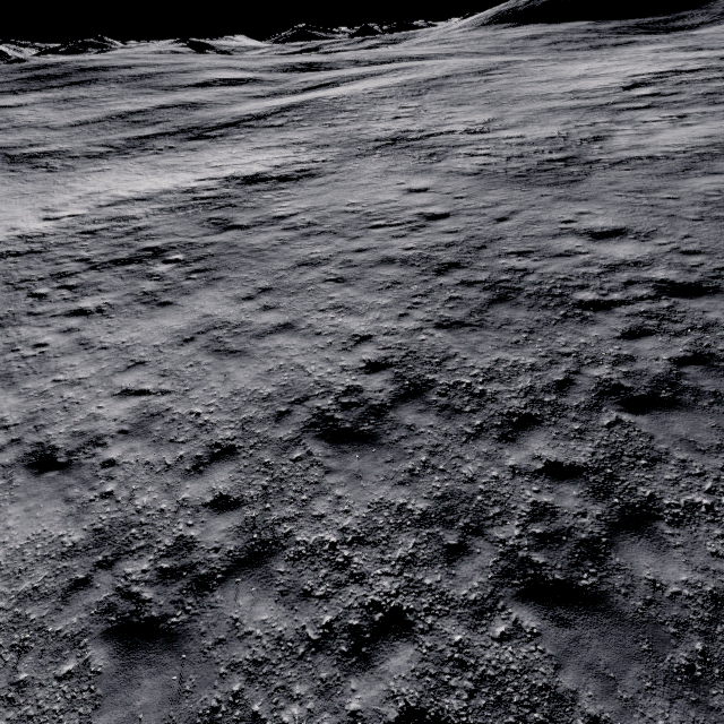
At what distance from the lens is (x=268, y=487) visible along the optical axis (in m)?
6.49

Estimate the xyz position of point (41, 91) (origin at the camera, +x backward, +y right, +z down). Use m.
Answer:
(-63.31, -56.09, -47.39)

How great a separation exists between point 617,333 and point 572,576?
18.4 feet

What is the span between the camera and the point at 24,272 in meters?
14.1

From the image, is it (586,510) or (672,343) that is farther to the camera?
(672,343)

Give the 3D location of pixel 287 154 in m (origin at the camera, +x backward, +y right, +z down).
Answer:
(-24.14, -4.94, -13.84)

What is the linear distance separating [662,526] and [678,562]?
0.49m

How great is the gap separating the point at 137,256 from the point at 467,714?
1653cm

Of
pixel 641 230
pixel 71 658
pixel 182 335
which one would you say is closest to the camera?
pixel 71 658

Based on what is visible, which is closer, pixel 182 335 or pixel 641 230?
pixel 182 335

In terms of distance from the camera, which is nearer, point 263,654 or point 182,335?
point 263,654

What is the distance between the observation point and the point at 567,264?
10.3 meters

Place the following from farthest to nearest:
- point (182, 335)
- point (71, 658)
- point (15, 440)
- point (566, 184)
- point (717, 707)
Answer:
point (566, 184) > point (182, 335) > point (15, 440) > point (71, 658) > point (717, 707)

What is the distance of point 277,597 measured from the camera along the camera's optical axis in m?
5.26

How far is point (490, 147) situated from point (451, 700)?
21.5 metres

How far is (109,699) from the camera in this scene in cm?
463

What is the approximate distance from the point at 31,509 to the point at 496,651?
26.3 ft

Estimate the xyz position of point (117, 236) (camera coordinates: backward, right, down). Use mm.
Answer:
(-16109, -10899, -5563)

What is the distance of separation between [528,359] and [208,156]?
27.9 metres

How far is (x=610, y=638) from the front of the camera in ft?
15.2

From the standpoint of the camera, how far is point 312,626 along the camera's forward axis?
4992 millimetres

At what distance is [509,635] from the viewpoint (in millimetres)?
4766

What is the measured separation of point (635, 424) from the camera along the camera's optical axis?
665 cm
